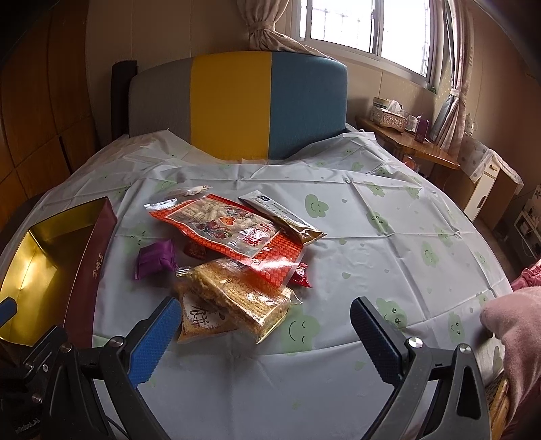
Prompt: Let me check the distance from the big red bag located at (234,234) to the spot at pixel (100,269).
[A] 14cm
[B] 21cm
Response: B

Prompt: Compute the depth of the small red candy located at (196,250) in camera coordinates.
[A] 27cm
[B] 49cm
Response: A

Prompt: I'm trying to tell which is farther from the camera, the spot at pixel (347,148) or the big red bag located at (234,234).
[A] the spot at pixel (347,148)
[B] the big red bag located at (234,234)
Response: A

Prompt: how much farther is the spot at pixel (112,99) compared to the slim gold-and-white sachet located at (284,216)
[A] 43cm
[B] 85cm
Response: A

